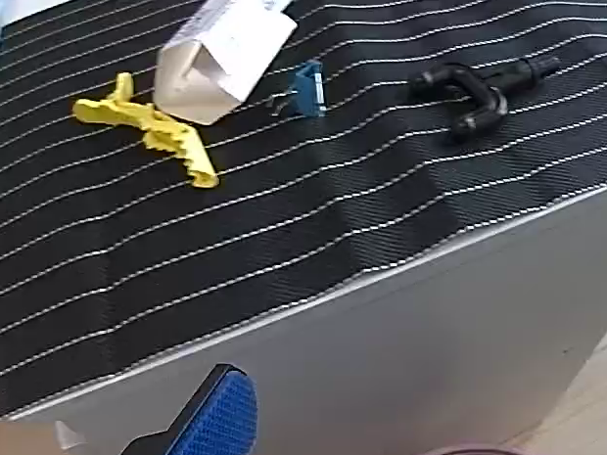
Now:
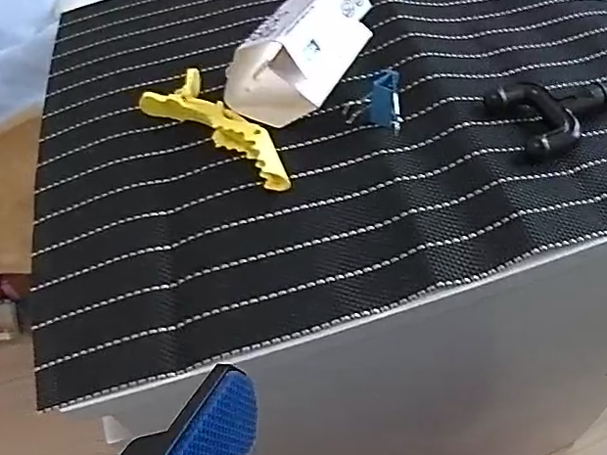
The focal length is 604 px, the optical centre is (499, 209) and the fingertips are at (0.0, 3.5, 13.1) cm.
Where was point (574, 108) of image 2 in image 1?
[500, 85]
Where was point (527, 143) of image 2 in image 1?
[452, 123]
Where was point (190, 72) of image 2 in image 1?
[121, 76]
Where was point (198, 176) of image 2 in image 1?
[131, 179]
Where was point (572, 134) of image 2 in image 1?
[498, 112]
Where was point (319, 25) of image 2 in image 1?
[239, 20]
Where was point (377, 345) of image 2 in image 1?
[311, 336]
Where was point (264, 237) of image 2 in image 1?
[195, 234]
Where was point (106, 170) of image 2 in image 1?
[45, 180]
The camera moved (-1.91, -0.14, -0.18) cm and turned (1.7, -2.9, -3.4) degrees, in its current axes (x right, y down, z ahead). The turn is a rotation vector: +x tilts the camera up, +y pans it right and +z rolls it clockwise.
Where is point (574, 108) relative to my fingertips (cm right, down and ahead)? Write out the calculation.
Match in image 1: (500, 85)
Lens distortion: small
Corrected for the turn = (500, 85) rotated by (-1.7, 2.9, 3.4) degrees = (537, 105)
Parallax in x = 537 − 574 = -37 px
Pixels from centre = 537 − 499 = 38 px
Depth = (focal length × move right − pixels from centre × move ahead) / parallax = (604 × (-1.91) − 38 × (-0.18)) / (-37) = (-1153.64 − (-6.84)) / (-37) = -1146.8 / (-37) = 31.0 cm
Right of the camera ≈ 3.9 cm
Down from the camera ≈ -5.3 cm
Offset = (right, down, depth) − fingertips = (3.9, -5.3, 31.0) − (0.0, 3.5, 13.1) = (3.9, -8.8, 17.9) cm
Between the fingers? no
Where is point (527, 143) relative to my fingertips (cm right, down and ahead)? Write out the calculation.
Match in image 1: (452, 123)
Lens distortion: small
Corrected for the turn = (452, 123) rotated by (-1.7, 2.9, 3.4) degrees = (487, 140)
Parallax in x = 487 − 527 = -40 px
Pixels from centre = 487 − 499 = -12 px
Depth = (focal length × move right − pixels from centre × move ahead) / parallax = (604 × (-1.91) − (-12) × (-0.18)) / (-40) = (-1153.64 − 2.16) / (-40) = -1155.8 / (-40) = 28.9 cm
Right of the camera = (x − centre x) × depth / focal length = (527 − 499) × 28.9 / 604 = 1.3 cm
Down from the camera = (y − centre y) × depth / focal length = (143 − 209) × 28.9 / 604 = -3.2 cm
Offset = (right, down, depth) − fingertips = (1.3, -3.2, 28.9) − (0.0, 3.5, 13.1) = (1.3, -6.7, 15.8) cm
Between the fingers? no
